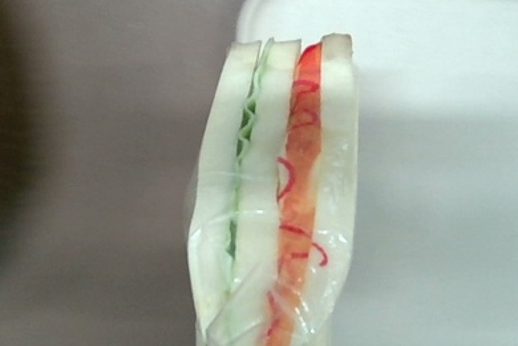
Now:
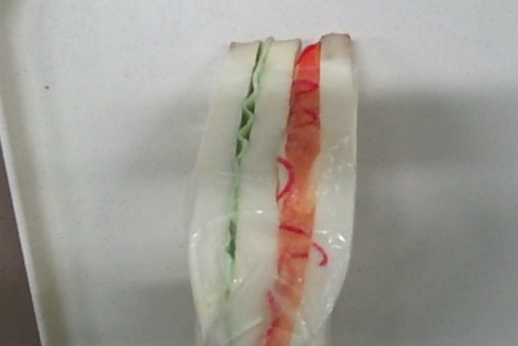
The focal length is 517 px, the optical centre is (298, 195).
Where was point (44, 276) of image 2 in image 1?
hidden
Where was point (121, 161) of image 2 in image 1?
hidden
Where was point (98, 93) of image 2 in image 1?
hidden
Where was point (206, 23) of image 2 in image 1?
[390, 34]
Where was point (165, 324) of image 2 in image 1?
hidden
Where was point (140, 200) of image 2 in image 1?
hidden
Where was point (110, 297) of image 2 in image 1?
hidden
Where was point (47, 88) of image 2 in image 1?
hidden
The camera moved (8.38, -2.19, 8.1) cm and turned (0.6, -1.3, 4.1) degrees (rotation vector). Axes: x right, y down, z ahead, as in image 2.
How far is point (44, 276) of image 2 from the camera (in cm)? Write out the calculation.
In image 1: hidden, so can't triangulate
Depth by eye ≈ 21.9 cm
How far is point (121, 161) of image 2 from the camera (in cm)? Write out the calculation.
In image 1: hidden, so can't triangulate
Depth by eye ≈ 21.0 cm
